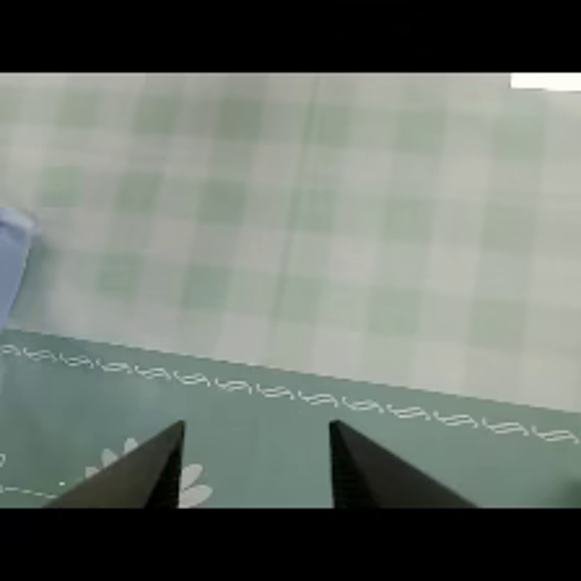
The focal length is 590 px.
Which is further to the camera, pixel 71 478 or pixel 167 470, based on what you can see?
pixel 71 478

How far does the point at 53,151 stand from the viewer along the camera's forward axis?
0.562 m

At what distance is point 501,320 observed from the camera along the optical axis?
45.9 centimetres

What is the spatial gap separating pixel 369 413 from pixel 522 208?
20.4 cm

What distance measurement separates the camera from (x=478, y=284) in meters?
0.468

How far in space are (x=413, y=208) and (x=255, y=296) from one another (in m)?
0.149

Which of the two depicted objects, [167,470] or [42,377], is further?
[42,377]

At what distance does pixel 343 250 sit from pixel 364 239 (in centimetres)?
1.9

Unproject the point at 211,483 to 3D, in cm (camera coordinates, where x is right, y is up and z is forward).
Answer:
(-3.2, -12.8, 47.2)

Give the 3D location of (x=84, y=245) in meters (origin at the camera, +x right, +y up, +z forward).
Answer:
(-0.152, 0.070, 0.537)

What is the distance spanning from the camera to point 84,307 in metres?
0.525

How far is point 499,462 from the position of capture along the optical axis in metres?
0.436

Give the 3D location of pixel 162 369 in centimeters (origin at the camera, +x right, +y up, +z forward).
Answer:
(-7.6, -3.9, 50.0)

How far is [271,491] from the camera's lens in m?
0.462

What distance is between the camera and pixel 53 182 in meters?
0.555

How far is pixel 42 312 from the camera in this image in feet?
1.743

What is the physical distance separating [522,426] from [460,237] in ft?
0.505

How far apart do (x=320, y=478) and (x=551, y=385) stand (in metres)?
0.186

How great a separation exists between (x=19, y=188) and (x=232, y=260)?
22.1 cm

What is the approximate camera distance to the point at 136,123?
1.808 ft
